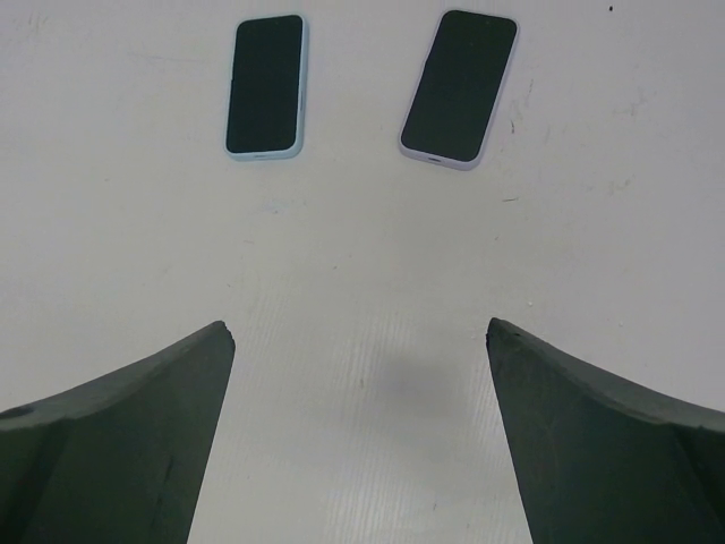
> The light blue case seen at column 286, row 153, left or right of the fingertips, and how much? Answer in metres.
left 0.071 m
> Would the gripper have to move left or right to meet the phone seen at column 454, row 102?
right
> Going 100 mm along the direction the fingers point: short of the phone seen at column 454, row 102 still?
yes
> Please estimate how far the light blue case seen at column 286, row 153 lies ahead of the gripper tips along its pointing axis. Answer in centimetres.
26.7 cm
